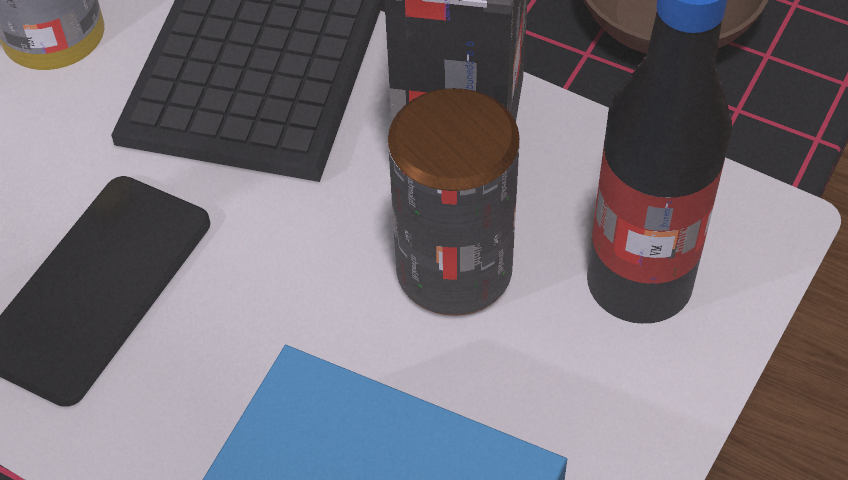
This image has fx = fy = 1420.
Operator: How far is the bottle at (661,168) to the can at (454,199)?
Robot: About 10.2 cm
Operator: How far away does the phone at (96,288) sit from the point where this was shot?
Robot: About 79.5 cm
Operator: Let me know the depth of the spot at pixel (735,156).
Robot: About 85.2 cm
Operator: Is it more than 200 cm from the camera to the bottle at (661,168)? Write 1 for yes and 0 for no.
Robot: 0
